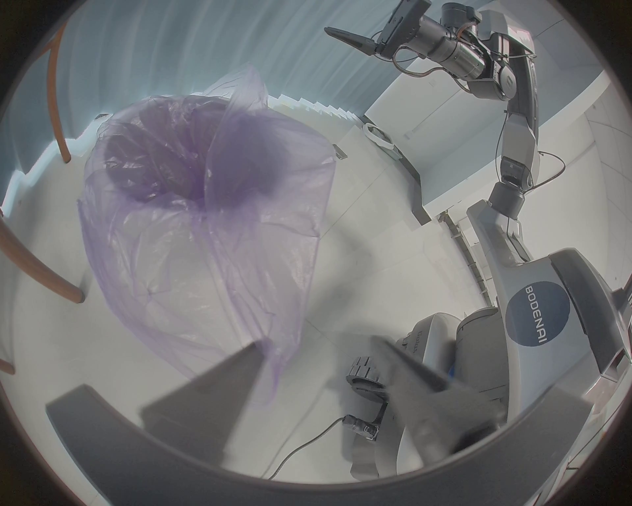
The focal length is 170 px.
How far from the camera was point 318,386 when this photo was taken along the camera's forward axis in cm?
32.3

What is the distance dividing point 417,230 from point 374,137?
103.1 centimetres

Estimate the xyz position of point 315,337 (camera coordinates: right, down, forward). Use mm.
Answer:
(-1, 196, 373)

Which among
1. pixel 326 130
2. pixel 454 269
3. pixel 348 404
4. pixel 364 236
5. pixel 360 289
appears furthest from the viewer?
pixel 454 269

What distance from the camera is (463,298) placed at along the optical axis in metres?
1.120

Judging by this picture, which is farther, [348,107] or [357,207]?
[348,107]

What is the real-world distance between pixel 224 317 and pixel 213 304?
0.101 feet

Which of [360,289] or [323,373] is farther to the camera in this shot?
[360,289]

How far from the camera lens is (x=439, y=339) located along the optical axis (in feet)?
0.861

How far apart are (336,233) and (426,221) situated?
2.916ft

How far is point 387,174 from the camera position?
3.837ft

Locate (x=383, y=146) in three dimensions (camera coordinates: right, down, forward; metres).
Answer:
(0.657, -1.045, 1.422)

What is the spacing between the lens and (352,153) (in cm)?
96.6

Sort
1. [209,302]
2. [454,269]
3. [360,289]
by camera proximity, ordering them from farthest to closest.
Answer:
[454,269], [360,289], [209,302]

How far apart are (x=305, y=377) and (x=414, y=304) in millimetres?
556

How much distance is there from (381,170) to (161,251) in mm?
1306

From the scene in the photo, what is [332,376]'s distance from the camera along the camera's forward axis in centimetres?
35.1

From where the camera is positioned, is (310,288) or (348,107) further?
(348,107)

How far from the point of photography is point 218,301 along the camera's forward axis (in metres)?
0.286

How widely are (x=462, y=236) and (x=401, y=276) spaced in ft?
5.459

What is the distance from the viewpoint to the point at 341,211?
2.084 ft

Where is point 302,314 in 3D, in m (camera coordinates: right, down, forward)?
(-0.031, 0.140, 0.381)

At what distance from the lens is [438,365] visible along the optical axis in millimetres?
225
